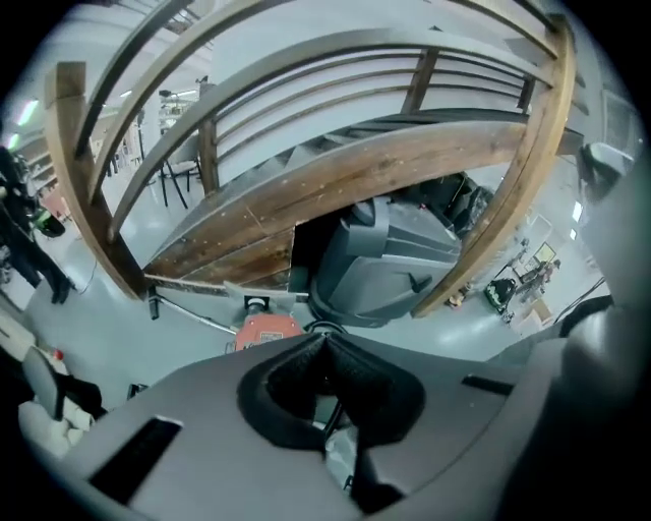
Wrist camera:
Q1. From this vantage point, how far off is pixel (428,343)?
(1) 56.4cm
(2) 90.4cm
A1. (2)

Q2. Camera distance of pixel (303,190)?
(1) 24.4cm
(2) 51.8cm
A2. (2)

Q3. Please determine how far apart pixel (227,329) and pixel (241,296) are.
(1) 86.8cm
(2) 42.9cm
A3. (2)

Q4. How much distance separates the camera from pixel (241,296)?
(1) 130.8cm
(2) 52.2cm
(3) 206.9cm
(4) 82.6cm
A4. (2)

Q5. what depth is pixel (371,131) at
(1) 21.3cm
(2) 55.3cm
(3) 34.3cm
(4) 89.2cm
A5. (4)

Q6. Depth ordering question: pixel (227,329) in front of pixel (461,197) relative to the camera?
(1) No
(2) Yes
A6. (2)

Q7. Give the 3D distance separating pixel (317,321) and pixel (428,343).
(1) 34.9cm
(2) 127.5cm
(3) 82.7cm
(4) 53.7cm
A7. (3)

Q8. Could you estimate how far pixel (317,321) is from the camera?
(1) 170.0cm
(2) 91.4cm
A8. (2)

